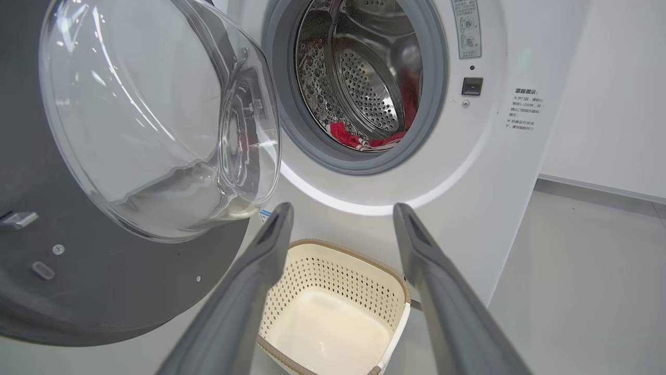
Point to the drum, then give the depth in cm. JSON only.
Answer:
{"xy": [369, 89], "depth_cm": 74.6}

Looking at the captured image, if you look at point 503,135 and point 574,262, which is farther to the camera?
point 574,262

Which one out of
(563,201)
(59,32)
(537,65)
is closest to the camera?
(59,32)

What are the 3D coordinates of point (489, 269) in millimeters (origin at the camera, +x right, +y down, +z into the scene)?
(252, 105, 408)

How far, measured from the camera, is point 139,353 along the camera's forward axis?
20.47 inches

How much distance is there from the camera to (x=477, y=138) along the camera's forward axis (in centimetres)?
33.0

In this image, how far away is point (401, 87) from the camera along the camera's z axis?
2.253 ft

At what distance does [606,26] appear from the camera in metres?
0.555

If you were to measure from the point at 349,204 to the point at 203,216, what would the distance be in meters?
0.292

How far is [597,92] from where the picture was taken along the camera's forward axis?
0.629 metres

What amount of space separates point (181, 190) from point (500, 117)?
0.349m

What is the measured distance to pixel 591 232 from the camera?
0.693 meters

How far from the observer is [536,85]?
10.23 inches

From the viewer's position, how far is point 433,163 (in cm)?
38.1

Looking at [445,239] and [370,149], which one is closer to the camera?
[445,239]

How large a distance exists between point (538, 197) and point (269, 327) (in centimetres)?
91.7

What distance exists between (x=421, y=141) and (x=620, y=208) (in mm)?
867

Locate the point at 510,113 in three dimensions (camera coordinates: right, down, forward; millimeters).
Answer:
(199, -102, 286)
